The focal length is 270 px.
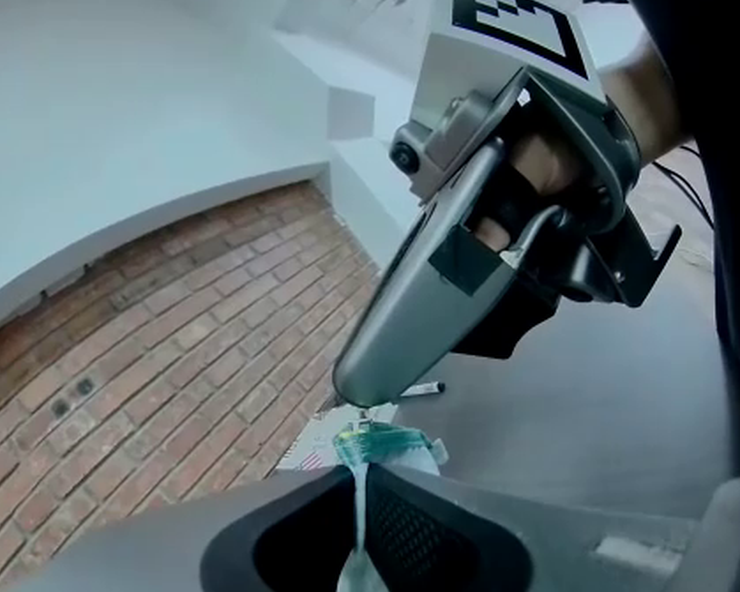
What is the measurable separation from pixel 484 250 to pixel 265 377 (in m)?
0.69

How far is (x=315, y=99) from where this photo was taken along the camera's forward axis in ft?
3.00

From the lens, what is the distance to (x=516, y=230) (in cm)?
9.1

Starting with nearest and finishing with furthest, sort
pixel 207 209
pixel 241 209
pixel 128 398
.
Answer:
pixel 128 398 < pixel 207 209 < pixel 241 209

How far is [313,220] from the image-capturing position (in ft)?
3.39

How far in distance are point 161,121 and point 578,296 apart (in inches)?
38.31

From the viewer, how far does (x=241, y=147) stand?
2.421ft

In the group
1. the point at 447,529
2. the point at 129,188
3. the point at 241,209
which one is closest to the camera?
the point at 447,529

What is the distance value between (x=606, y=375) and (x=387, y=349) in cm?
32.0

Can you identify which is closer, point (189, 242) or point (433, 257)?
point (433, 257)

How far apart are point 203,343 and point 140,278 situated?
0.765ft

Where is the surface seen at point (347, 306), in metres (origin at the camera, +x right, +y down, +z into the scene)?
(-0.082, 0.038, 0.959)

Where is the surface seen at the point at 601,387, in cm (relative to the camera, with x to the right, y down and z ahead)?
(26.2, 9.5, 23.7)

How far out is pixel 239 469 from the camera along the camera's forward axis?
506mm

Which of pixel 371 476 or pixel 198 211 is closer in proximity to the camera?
pixel 371 476

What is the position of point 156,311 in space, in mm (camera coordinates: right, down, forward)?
(-511, 26, 539)

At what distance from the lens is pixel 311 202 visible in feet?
3.50

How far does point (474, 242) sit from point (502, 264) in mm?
11

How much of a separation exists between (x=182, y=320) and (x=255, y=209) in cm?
46.3

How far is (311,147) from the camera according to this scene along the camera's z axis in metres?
0.98

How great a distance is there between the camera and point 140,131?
531 millimetres

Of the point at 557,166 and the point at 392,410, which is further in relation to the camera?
the point at 392,410

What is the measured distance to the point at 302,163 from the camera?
903 millimetres
